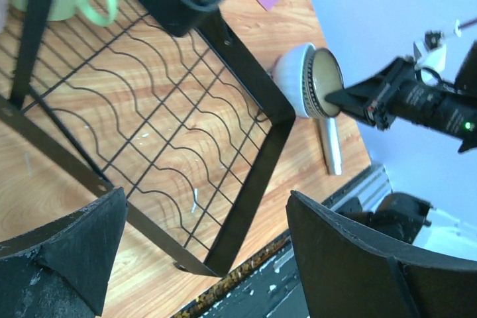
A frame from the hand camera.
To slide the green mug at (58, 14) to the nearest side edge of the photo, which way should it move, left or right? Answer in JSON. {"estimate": "left"}
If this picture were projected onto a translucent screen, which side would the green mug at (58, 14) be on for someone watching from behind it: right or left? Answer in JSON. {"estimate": "right"}
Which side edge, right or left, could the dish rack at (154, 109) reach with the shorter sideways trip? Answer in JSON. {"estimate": "left"}
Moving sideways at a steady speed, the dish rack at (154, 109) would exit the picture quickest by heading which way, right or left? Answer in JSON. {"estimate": "left"}
